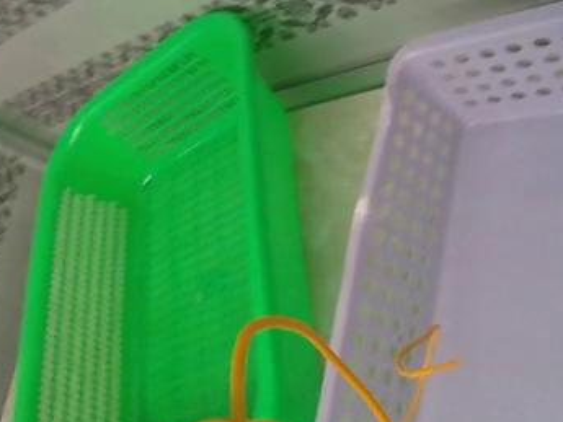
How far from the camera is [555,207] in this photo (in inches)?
14.75

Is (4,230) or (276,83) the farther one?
(4,230)

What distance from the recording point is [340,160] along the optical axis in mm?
500

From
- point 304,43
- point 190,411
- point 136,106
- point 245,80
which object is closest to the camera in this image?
point 245,80

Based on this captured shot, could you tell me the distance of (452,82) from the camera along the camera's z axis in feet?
1.291

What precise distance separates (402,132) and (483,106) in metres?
0.065

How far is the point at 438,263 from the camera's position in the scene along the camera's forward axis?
15.86 inches

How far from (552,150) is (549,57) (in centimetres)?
6.0

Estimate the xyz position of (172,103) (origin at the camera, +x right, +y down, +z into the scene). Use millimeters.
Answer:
(-100, -99, 583)

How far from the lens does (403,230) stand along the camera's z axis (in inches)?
15.00

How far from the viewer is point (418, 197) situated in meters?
0.392

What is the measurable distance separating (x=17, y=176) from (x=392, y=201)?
1.916 feet

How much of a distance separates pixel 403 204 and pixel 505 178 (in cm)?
6.9

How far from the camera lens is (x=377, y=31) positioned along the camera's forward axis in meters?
0.508

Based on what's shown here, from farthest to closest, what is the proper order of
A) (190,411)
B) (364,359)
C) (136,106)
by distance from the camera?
(136,106)
(190,411)
(364,359)

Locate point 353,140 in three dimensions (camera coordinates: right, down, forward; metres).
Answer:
(0.054, -0.054, 0.498)

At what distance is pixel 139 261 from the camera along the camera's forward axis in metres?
0.611

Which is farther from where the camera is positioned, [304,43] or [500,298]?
[304,43]

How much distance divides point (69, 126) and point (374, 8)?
0.307 meters

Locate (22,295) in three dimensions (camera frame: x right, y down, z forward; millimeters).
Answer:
(-327, 107, 788)

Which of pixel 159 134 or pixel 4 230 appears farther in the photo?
pixel 4 230

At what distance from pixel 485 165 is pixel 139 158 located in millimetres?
349

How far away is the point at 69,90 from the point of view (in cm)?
68.8
